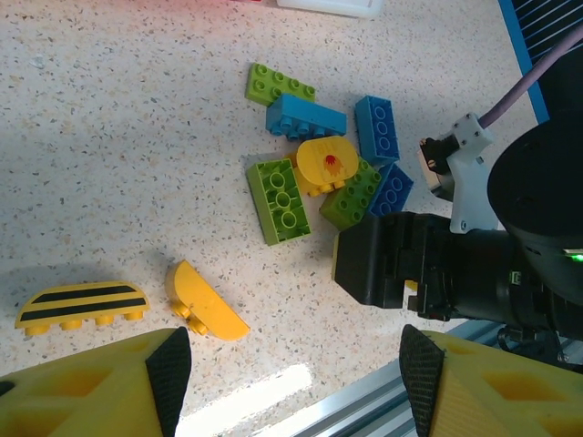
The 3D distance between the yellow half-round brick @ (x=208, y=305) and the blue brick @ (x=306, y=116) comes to 167 mm.
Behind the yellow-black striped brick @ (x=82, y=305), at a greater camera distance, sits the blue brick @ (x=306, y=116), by 101 mm.
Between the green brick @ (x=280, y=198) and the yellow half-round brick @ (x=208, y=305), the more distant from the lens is the green brick.
